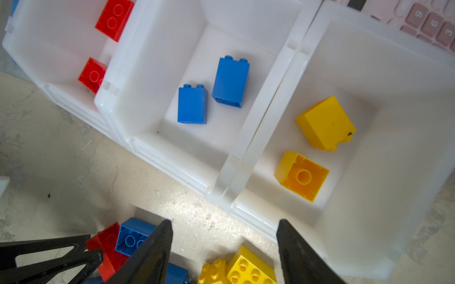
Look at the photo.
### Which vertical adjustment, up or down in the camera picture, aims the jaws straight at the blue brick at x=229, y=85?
up

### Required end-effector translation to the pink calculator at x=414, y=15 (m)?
right: 0.183 / up: 0.119 / forward: 0.123

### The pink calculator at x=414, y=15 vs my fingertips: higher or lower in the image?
higher

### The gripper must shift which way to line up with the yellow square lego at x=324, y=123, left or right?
right

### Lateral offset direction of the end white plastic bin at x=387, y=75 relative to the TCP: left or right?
right

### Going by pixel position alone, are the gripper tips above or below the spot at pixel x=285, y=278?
above

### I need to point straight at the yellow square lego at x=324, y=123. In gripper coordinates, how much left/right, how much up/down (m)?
right: 0.096 / up: 0.032

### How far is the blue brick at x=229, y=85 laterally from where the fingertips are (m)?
right: 0.007

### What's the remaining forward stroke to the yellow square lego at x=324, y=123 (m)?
0.080

